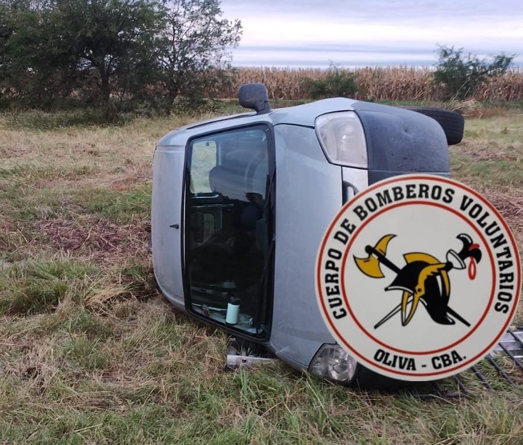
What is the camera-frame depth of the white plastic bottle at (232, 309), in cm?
297.7
